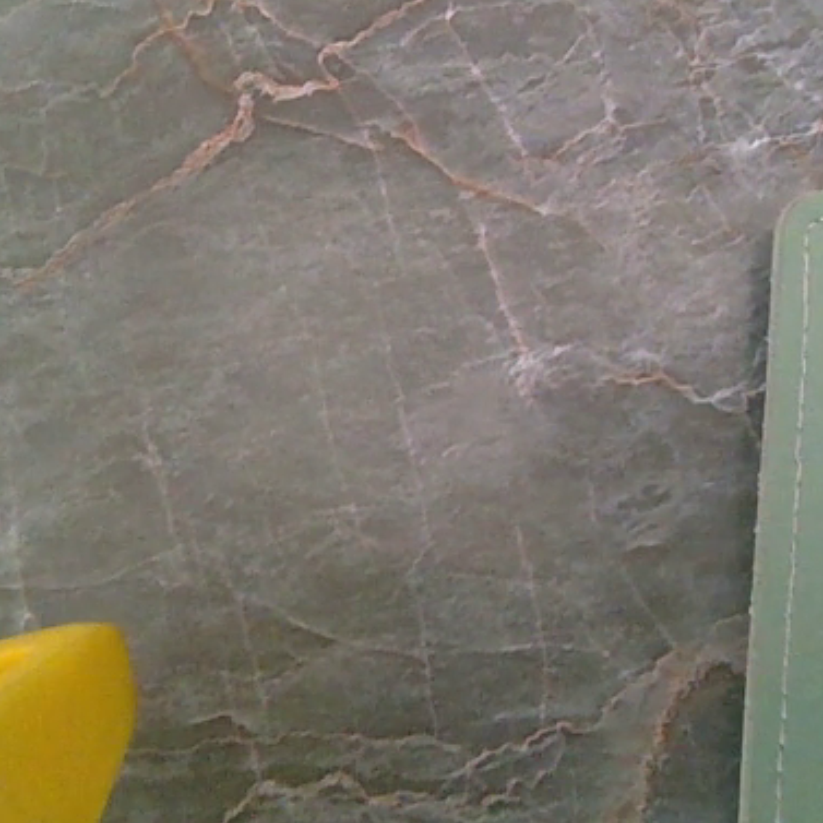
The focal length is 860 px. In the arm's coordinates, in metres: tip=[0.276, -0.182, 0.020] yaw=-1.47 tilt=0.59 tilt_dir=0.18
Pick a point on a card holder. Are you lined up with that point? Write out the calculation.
Card holder: at (810, 522)
Where the gripper would land: (554, 623)
Error right in the image ≈ 0.030 m
Error up in the image ≈ 0.012 m
Image right, in the arm's axes = (cos(yaw), sin(yaw)) = (cos(-1.47), sin(-1.47)) = (0.101, -0.995)
Image up, in the arm's axes = (-sin(yaw), cos(yaw)) = (0.995, 0.101)
Move = error right × image right + error up × image up = 0.030 × (0.101, -0.995) + 0.012 × (0.995, 0.101) = (0.015, -0.029) m
Target = tip + move = (0.276, -0.182) + (0.015, -0.029) = (0.291, -0.211) m
Length of the move = √(0.015² + (-0.029)²) = 0.033 m
Lined up (within 0.02 m)? 0.033 ≥ 0.02, so no
